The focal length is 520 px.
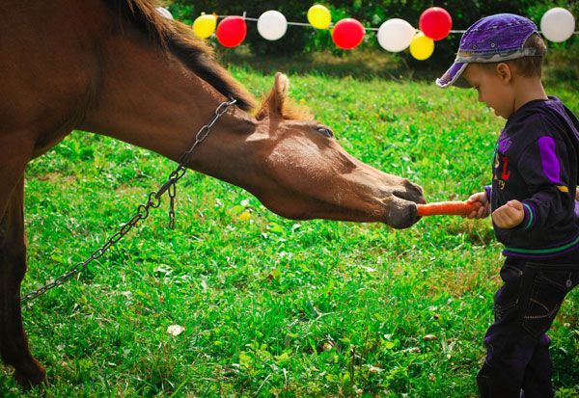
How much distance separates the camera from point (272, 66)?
10.3 m

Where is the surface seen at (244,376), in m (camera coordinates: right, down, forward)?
(-0.24, 0.94, 2.76)

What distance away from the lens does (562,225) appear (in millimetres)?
2131

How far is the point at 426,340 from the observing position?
3.04 m

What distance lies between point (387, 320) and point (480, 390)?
0.73 metres

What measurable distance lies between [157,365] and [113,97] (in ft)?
4.60

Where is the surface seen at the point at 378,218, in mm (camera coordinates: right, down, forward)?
(445, 96, 2604)

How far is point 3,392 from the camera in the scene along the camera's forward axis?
2.68 metres

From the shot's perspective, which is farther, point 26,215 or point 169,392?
point 26,215

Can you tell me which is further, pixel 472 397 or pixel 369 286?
pixel 369 286

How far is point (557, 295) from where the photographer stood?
86.0 inches

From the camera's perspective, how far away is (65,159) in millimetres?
5789

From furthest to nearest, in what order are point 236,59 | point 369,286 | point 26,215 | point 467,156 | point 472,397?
1. point 236,59
2. point 467,156
3. point 26,215
4. point 369,286
5. point 472,397

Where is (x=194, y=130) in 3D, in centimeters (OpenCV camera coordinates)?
(-47, -34, 258)

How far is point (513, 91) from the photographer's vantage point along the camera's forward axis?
2203mm

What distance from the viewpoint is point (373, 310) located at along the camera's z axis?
3215mm

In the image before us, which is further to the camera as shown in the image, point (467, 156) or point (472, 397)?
point (467, 156)

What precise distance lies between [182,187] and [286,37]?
6.67 meters

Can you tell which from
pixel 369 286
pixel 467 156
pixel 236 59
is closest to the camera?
pixel 369 286

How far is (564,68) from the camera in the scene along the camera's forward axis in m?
10.1

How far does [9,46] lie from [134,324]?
5.65 ft

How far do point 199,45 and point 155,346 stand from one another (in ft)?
5.45

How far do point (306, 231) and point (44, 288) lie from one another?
2060 millimetres
